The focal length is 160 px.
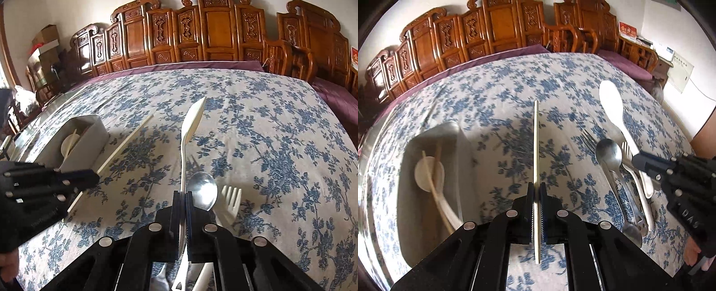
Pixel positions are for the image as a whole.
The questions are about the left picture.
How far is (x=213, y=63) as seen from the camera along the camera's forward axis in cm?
97.4

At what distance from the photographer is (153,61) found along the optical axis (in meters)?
1.195

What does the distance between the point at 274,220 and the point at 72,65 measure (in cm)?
220.1

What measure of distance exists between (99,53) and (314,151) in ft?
5.885

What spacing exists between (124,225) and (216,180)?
0.132 meters

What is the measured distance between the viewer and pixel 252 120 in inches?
11.08

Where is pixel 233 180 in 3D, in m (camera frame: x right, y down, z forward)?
(0.070, 0.045, 0.194)

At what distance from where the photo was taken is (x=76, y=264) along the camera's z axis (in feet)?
0.144

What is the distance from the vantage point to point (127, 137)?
298 mm

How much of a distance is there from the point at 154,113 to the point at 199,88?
0.153 m

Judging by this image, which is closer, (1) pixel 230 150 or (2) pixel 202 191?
(2) pixel 202 191

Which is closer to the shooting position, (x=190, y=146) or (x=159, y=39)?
(x=190, y=146)

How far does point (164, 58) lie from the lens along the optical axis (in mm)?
1157

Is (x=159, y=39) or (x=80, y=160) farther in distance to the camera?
(x=159, y=39)

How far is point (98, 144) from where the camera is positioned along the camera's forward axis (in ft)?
0.900

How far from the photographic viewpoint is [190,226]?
79 mm

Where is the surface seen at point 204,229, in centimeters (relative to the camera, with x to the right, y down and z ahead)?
(1.4, 4.4, 7.4)
